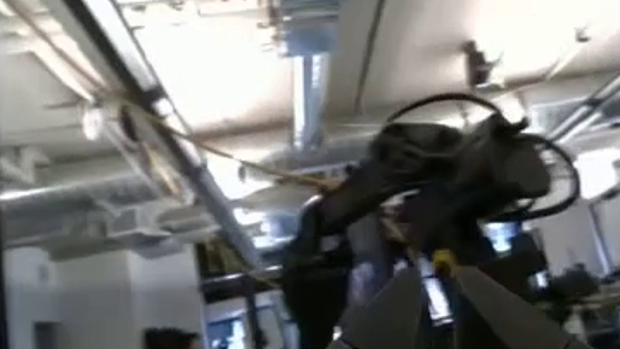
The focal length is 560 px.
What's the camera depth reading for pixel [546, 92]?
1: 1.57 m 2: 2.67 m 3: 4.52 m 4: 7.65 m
3
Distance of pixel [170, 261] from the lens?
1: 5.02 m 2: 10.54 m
1
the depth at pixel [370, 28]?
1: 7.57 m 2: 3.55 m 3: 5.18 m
2
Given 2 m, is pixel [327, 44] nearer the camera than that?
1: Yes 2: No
2
